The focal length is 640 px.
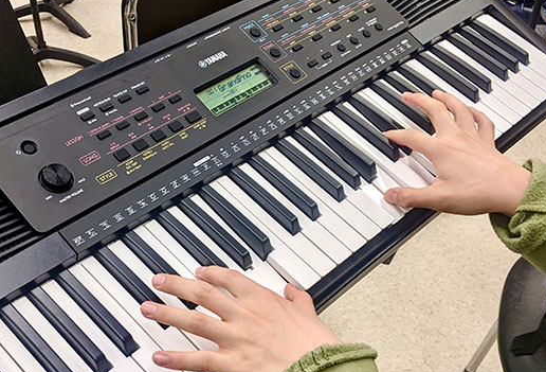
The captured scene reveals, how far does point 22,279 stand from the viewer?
24.1 inches

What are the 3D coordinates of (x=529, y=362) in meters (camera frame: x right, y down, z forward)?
(0.40, 0.28, 1.00)

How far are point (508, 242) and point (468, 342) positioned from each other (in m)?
0.88

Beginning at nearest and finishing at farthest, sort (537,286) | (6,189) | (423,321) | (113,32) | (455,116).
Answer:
(6,189)
(455,116)
(537,286)
(423,321)
(113,32)

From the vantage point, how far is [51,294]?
627mm

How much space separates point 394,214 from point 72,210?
0.39 m

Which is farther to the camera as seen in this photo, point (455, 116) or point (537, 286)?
point (537, 286)

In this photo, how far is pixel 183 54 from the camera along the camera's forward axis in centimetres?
84

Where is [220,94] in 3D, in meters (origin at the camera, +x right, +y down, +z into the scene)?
(-0.07, -0.12, 0.83)

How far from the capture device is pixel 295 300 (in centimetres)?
68

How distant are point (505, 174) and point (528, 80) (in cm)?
27

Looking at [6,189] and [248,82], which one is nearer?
[6,189]

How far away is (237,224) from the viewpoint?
2.40 feet

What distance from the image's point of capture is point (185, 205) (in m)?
0.74

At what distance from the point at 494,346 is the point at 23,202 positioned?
1335mm

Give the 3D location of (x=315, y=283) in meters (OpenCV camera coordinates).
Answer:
(0.05, 0.11, 0.71)

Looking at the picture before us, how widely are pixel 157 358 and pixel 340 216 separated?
30cm

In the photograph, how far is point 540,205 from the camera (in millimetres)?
807

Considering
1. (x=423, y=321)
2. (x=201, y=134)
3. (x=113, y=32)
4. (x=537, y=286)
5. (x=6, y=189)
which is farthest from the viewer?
(x=113, y=32)

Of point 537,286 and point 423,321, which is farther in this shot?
point 423,321

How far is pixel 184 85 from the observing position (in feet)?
2.66

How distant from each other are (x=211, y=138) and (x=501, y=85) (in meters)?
0.51

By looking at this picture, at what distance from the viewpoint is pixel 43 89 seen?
29.6 inches
